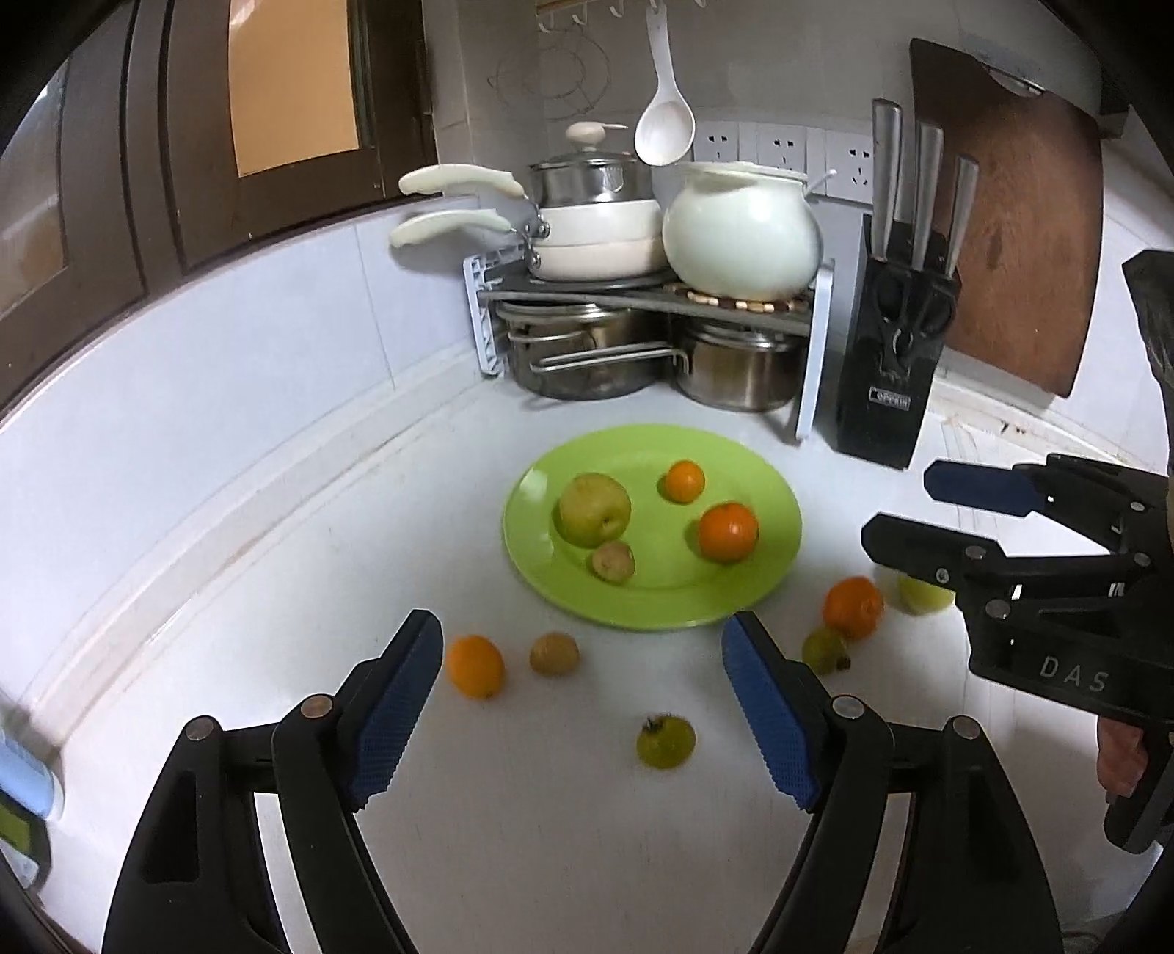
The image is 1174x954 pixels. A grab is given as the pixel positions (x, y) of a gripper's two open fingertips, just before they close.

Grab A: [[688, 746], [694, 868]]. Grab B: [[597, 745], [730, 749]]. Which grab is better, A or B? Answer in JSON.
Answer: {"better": "B", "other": "finger_hits_object"}

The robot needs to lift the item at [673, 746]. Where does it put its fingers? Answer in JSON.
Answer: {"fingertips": [[617, 738], [712, 757]]}

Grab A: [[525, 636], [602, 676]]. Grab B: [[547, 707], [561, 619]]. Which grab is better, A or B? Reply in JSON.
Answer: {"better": "A", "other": "blocked"}

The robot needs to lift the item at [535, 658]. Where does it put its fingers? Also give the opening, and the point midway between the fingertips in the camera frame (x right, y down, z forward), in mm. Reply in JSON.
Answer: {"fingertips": [[525, 658], [589, 664]], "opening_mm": 38, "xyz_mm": [-15, 93, 248]}

